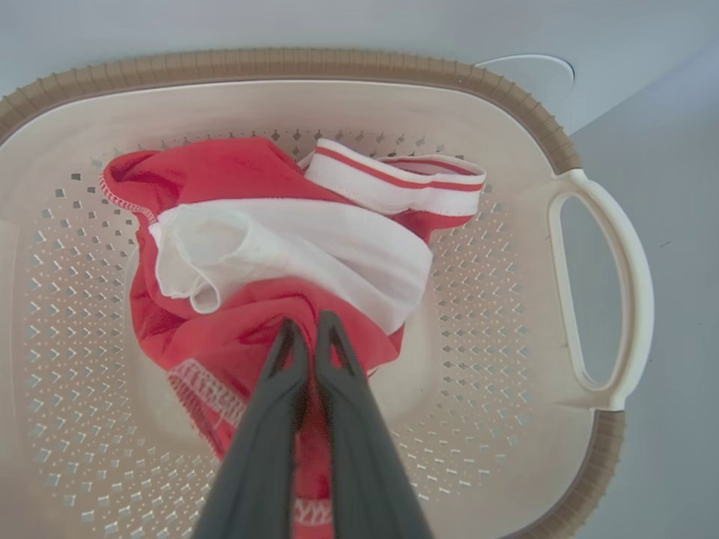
viewer distance to the point at (311, 66) ... 20.2 centimetres
distance camera to the point at (89, 62) ... 17.2 centimetres
the point at (147, 40) observed depth ... 17.0 centimetres
the point at (161, 62) camera range ... 17.9 centimetres
viewer distance to the point at (237, 53) ... 18.9 centimetres
distance the point at (311, 66) to the point at (243, 46) ... 3.7 centimetres
